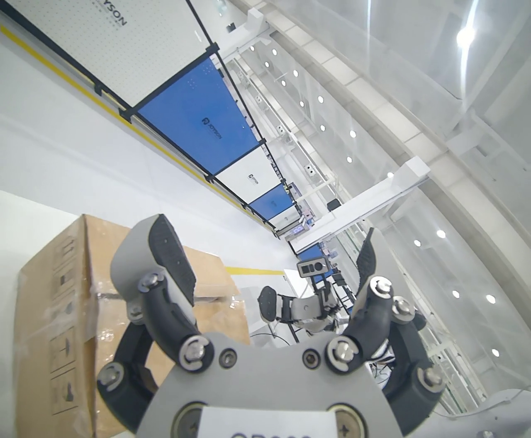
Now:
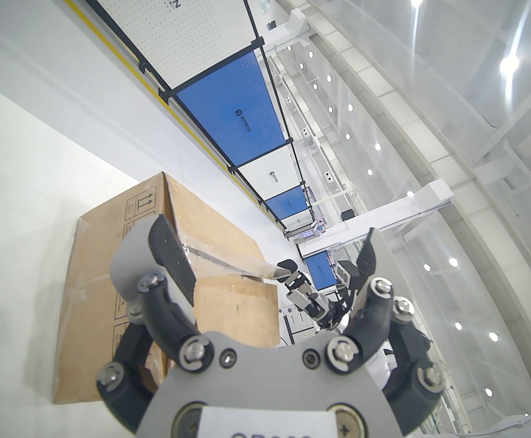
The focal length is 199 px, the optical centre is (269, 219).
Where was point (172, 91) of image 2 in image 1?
[133, 109]
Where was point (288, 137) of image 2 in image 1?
[260, 138]
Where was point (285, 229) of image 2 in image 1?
[274, 228]
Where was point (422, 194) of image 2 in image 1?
[401, 174]
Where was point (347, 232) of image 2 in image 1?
[335, 222]
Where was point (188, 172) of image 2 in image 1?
[162, 189]
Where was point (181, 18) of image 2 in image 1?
[129, 34]
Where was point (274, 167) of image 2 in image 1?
[252, 169]
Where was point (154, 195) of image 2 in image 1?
[75, 241]
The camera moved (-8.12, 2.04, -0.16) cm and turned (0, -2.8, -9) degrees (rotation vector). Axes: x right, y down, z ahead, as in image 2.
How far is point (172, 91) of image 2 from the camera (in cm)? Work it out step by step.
Match in image 1: (133, 109)
Lens distortion: too large to triangulate
Depth ≈ 205.3 cm
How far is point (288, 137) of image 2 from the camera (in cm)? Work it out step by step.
Match in image 1: (260, 138)
Lens distortion: small
Corrected for the turn = (260, 138) rotated by (0, 2.8, 9) degrees = (282, 138)
Shift in x = 282 - 288 = -6 px, too small to triangulate
Depth ≈ 316.2 cm
